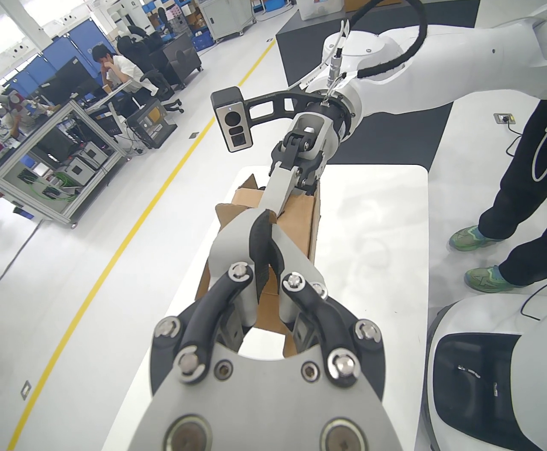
Prompt: Measure how much further back point (205, 133) is relative to point (402, 256). Reply in plain English.
Response: The additional distance from the camera to point (205, 133), beyond point (402, 256), is 6.6 ft.

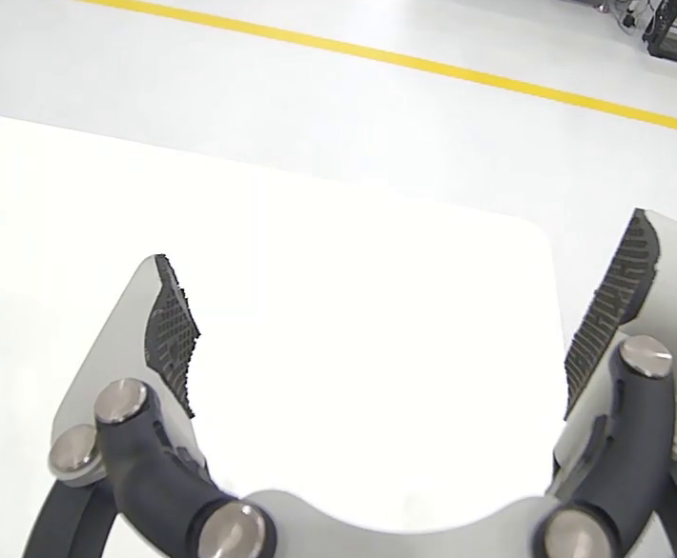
Prompt: Measure how much further back point (143, 152) is relative to point (273, 430). Reply in plain English.
Response: The additional distance from the camera to point (143, 152), beyond point (273, 430), is 0.5 ft.

